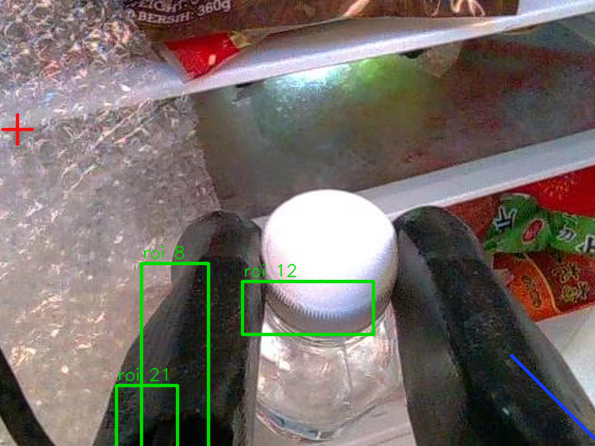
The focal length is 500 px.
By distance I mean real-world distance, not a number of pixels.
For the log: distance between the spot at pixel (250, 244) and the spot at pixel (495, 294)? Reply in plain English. Somewhere around 3.9 centimetres.
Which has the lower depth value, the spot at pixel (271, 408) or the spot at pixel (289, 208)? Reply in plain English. Closer: the spot at pixel (289, 208)
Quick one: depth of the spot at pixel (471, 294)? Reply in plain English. Depth: 6.9 centimetres.
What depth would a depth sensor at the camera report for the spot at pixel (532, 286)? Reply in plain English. 55.4 centimetres or so.
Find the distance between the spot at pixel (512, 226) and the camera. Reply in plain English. Its depth is about 53.4 centimetres.
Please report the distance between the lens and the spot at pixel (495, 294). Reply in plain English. Close to 6.9 centimetres.
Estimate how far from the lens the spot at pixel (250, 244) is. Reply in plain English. Approximately 8.5 centimetres.
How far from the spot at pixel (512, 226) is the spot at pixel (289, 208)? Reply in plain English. approx 49.6 centimetres
